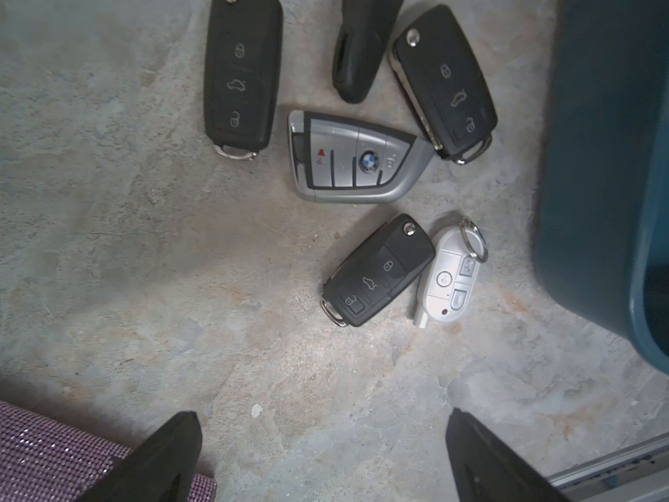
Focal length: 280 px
Counting only the direction the gripper points, the white fob at (449,277) is ahead of the jaw tips by 3 inches.
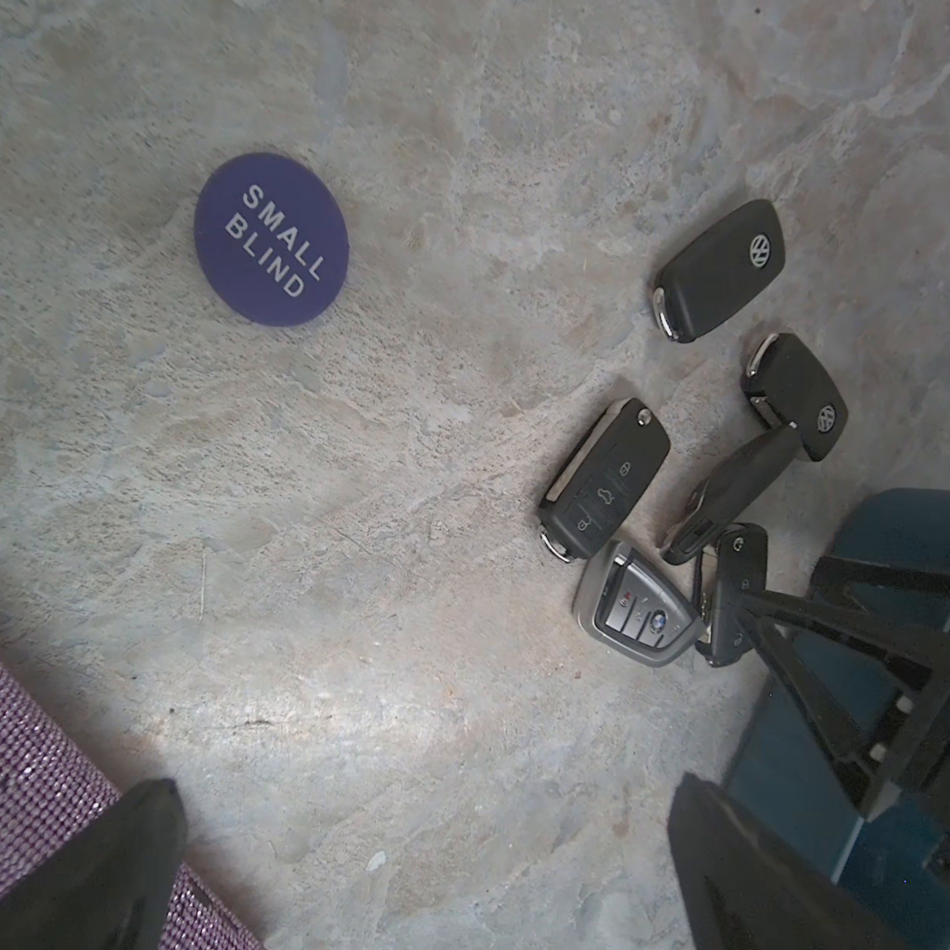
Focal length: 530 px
Counting only the direction the gripper points, the car key at (609,469) is ahead of the jaw tips by 5 inches.
